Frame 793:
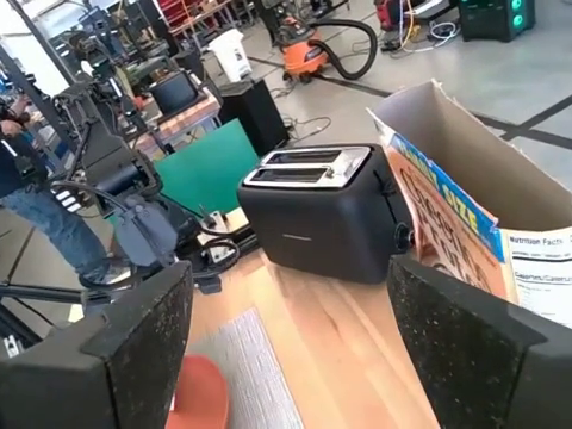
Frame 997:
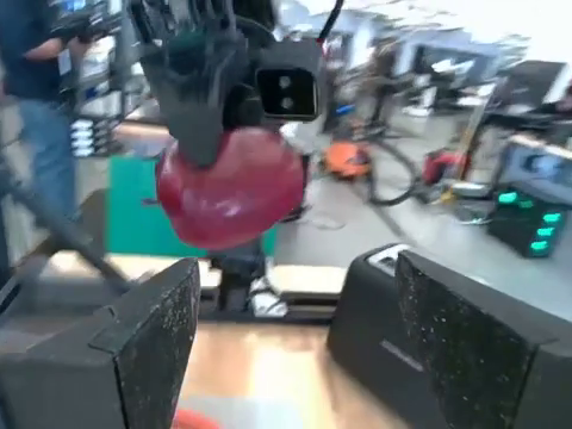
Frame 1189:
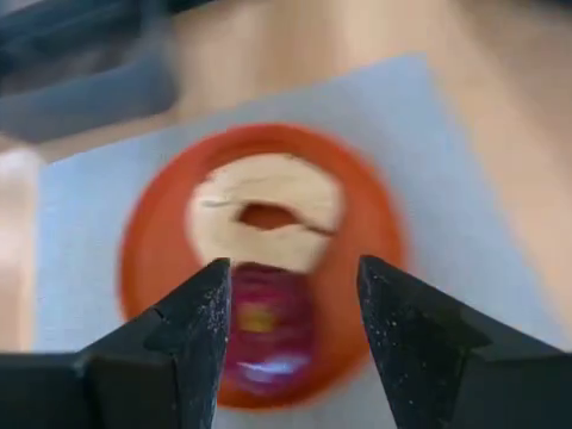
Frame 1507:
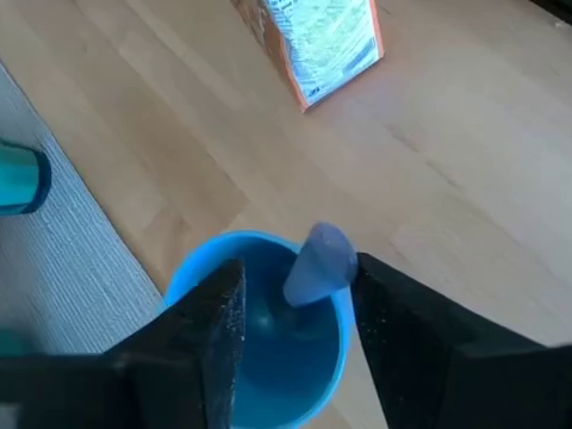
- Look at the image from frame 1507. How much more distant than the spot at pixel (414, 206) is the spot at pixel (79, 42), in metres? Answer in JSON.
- {"result_m": 0.09}
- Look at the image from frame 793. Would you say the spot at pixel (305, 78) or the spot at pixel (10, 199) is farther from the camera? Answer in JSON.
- {"result": "spot at pixel (305, 78)"}
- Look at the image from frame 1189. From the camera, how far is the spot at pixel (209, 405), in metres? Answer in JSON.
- {"result_m": 0.08}
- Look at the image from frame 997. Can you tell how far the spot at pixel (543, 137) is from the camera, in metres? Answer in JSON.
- {"result_m": 3.36}
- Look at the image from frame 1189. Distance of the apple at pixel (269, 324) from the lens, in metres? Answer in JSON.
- {"result_m": 0.19}
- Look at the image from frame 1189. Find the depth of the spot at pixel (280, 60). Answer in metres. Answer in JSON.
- {"result_m": 0.35}
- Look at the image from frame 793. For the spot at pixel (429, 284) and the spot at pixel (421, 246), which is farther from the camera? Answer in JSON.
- {"result": "spot at pixel (421, 246)"}
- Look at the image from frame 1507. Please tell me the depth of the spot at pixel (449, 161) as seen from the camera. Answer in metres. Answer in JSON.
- {"result_m": 0.24}
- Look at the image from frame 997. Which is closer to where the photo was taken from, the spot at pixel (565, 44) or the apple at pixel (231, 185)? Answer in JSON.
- {"result": "apple at pixel (231, 185)"}
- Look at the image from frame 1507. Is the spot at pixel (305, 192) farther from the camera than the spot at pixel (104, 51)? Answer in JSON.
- {"result": false}
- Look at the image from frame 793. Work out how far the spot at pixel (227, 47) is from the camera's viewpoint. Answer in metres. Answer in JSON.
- {"result_m": 4.18}
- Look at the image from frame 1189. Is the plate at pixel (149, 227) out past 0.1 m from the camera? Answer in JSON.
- {"result": true}
